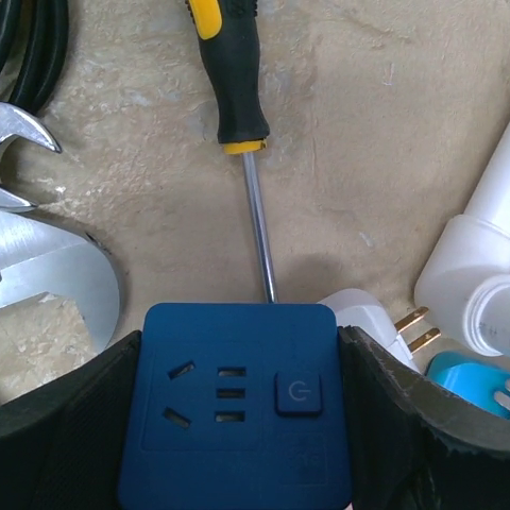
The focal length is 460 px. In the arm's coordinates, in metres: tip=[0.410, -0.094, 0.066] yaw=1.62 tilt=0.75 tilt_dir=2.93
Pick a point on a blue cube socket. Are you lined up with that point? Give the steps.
Blue cube socket: pixel (237, 438)
Where the gripper would land if lowered vertically: (249, 333)
Offset right in the image ≈ -0.010 m
Offset up in the image ≈ -0.017 m
Image right, in the arm's axes = (cos(yaw), sin(yaw)) = (cos(1.62), sin(1.62)) = (-0.049, 0.999)
Image up, in the arm's axes = (-sin(yaw), cos(yaw)) = (-0.999, -0.049)
Move = offset right × image right + offset up × image up = -0.010 × (-0.049, 0.999) + (-0.017) × (-0.999, -0.049) = (0.017, -0.009) m
Goal = tip + move = (0.410, -0.094) + (0.017, -0.009) = (0.427, -0.103) m
Length of the move = √(0.017² + (-0.009)²) = 0.019 m
Lined up (within 0.02 m)? 0.019 < 0.02, so yes
